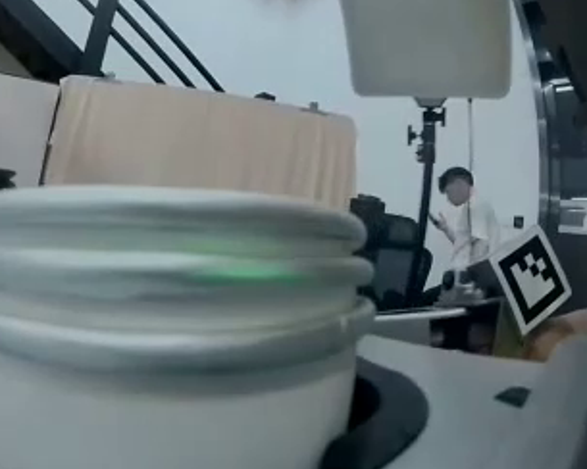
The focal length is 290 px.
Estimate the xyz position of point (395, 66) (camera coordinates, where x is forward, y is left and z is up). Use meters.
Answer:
(0.459, -0.187, 0.265)

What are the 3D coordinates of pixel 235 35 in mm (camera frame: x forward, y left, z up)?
(3352, 596, 2674)

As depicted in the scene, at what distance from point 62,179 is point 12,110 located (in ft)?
1.855

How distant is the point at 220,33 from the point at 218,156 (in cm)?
278.3

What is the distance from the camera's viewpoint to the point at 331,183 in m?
1.781

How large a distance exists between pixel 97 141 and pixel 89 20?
1.047 metres

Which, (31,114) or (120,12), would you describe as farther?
(120,12)

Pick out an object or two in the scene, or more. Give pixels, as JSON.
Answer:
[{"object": "cups", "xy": [156, 352]}]

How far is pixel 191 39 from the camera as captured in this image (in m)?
2.896

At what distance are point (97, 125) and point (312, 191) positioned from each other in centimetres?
129.4

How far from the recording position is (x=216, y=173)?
151.5cm

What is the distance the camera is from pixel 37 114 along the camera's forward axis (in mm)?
1127

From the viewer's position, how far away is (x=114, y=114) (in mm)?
1274

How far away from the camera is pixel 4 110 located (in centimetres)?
98.3

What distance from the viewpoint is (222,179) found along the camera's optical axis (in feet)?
5.019

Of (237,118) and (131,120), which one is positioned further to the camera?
(237,118)

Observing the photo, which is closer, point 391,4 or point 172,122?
point 391,4

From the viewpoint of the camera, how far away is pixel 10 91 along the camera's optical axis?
0.986m
